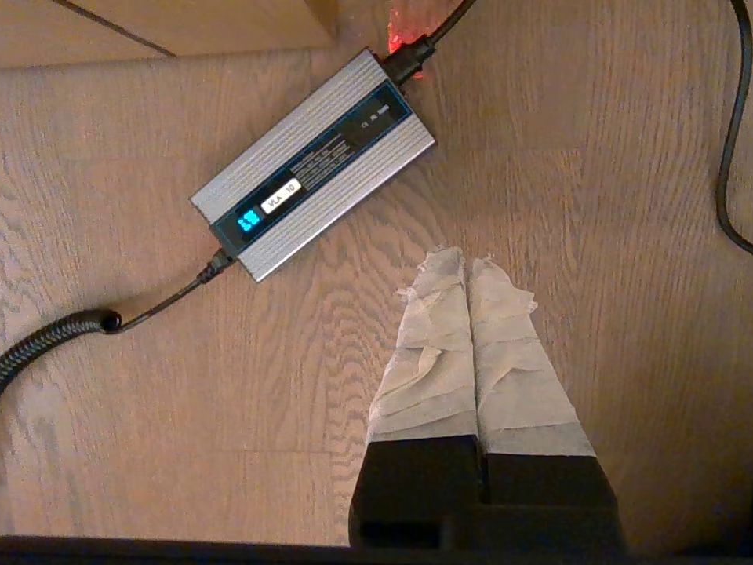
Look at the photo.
**Could you estimate how far the grey charger box located at 352,136 is from the camera (centimetres)? No need to be exact. Number only.**
45

**How wide is the grey charger box located at 352,136, for grasping purposes (centimetres)? No need to be exact. Number only.**
10

**Can u tell how long the grey charger box located at 352,136 is
Give it in centimetres. No need to be exact. Number only.**
21

